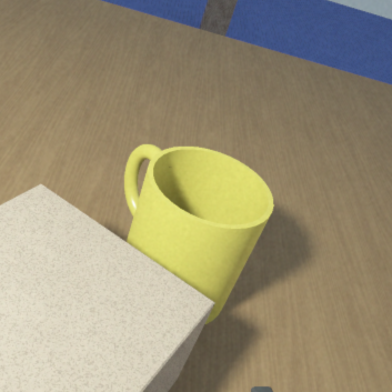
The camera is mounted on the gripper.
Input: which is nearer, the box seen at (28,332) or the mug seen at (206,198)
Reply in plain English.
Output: The box seen at (28,332) and the mug seen at (206,198) differ in depth, and the closer of them is the box.
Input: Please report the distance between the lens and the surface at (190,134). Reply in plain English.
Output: The distance between the lens and the surface at (190,134) is 19.6 in.
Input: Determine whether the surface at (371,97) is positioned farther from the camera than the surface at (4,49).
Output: yes
